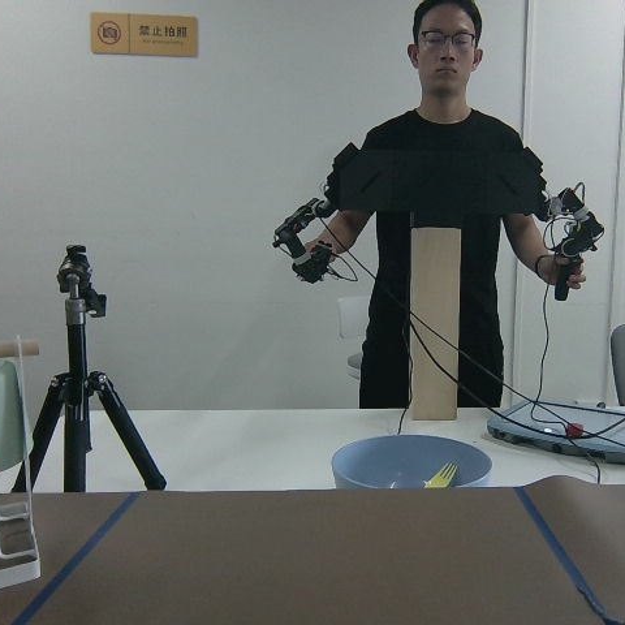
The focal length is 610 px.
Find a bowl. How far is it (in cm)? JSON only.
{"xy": [400, 461], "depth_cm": 81.4}
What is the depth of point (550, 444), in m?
1.048
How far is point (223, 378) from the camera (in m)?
2.460
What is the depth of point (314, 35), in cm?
234.7
